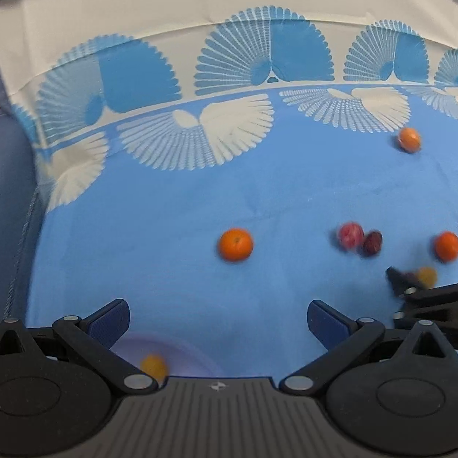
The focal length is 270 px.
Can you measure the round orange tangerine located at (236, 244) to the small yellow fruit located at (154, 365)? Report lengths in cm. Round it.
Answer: 15
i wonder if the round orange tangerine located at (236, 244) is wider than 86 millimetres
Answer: no
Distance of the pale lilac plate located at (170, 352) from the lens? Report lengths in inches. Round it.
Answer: 10
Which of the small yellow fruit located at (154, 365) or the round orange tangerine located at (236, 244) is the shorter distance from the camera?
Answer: small yellow fruit
